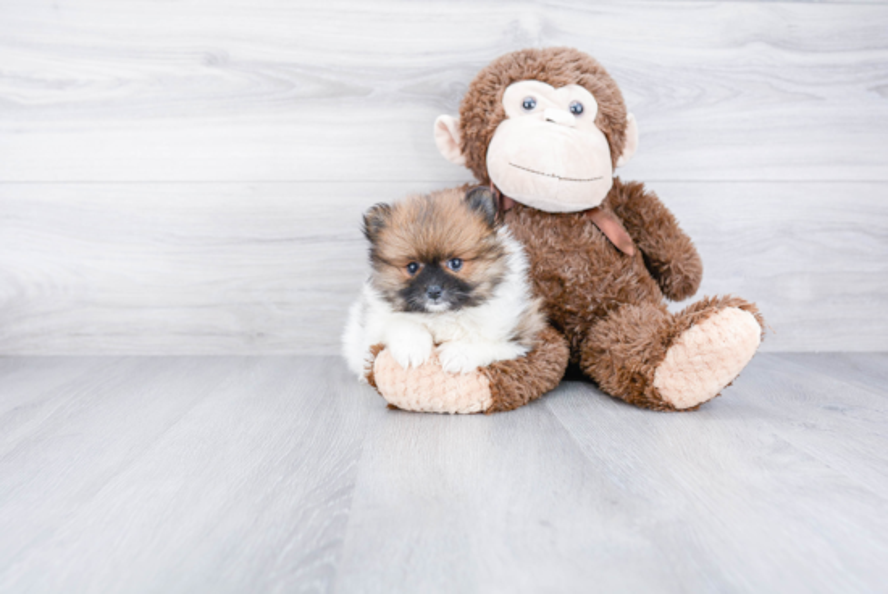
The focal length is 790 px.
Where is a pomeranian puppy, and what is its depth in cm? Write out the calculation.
Pixel: (443, 284)
Endpoints: (352, 305), (527, 268)
Size in the image = √((527 − 352)² + (305 − 268)²) = 179 px
Real size ≈ 13.7 cm
Distance from the camera = focal length × real size / size in the image = 790 × 13.7 / 179 = 60.5 cm
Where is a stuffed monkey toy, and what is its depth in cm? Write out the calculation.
Pixel: (582, 249)
Endpoints: (507, 55), (636, 404)
Size in the image = √((636 − 507)² + (404 − 55)²) = 372 px
Real size ≈ 31.5 cm
Distance from the camera = focal length × real size / size in the image = 790 × 31.5 / 372 = 66.9 cm
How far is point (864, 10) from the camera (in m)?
0.814
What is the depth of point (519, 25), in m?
0.802
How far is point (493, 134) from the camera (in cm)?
68.4
